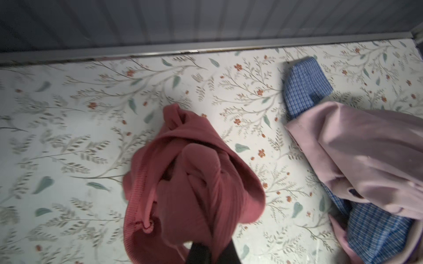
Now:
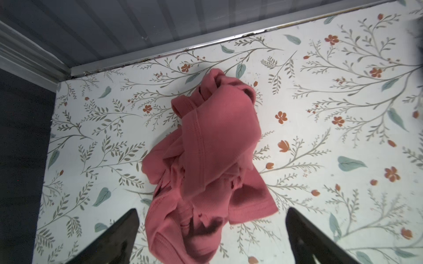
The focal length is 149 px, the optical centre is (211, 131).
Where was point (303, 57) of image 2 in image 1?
[220, 77]
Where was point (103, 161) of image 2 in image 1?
[43, 153]
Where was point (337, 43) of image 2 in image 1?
[241, 70]
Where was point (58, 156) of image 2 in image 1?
out of view
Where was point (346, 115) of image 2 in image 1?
[241, 118]
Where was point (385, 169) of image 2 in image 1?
[258, 150]
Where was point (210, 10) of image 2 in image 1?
[152, 28]
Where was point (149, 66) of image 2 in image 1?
[94, 67]
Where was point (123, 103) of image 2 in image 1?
[65, 98]
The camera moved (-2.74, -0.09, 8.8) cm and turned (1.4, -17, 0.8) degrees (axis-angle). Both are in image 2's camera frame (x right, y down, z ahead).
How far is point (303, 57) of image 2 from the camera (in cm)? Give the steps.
Match in image 1: (220, 77)
Lens distortion: small, but non-square pixels can throw off triangulation
Depth by eye ≈ 23.2 cm
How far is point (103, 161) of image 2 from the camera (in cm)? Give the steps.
Match in image 1: (43, 153)
Lens distortion: small
Without the rotation = (43, 153) rotated by (-1.4, 17, -0.8) degrees = (120, 153)
Disparity in x = 120 − 103 = 17 px
Pixels from centre = 120 − 211 = -91 px
Depth = (focal length × move right − pixels from centre × move ahead) ÷ disparity = (149 × (-2.74) − (-91) × 8.8) ÷ 17 = (-408.26 − (-800.8)) ÷ 17 = 392.54 ÷ 17 = 23.1 cm
